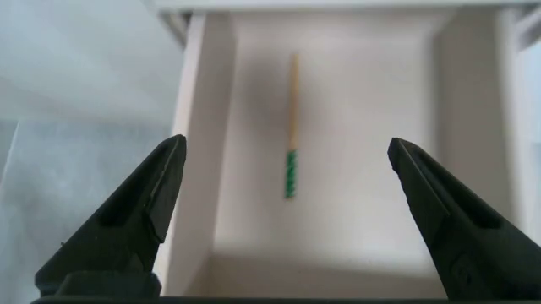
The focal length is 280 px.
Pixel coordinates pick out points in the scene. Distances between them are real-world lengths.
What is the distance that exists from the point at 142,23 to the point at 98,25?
0.05m

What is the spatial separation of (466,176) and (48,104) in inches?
29.54

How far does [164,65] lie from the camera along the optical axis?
386 millimetres

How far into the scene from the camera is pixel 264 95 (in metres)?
0.47

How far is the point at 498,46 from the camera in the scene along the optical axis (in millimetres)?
298

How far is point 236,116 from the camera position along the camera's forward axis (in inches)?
18.15

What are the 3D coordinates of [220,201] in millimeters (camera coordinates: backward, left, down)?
(-442, 80, 81)

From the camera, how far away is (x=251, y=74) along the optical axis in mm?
473

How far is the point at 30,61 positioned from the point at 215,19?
0.27 metres

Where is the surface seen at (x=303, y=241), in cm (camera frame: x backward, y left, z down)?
(-42.9, -5.2, 14.1)

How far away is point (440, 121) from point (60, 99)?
67.7cm

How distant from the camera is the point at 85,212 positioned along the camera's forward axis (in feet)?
2.82

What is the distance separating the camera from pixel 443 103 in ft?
1.30

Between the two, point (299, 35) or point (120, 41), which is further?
point (299, 35)

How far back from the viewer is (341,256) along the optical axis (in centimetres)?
41.5

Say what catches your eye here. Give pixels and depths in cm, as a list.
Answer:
- chopsticks (291, 127): 46.0 cm
- drawer (203, 169): 37.3 cm

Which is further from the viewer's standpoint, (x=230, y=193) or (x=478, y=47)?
(x=230, y=193)
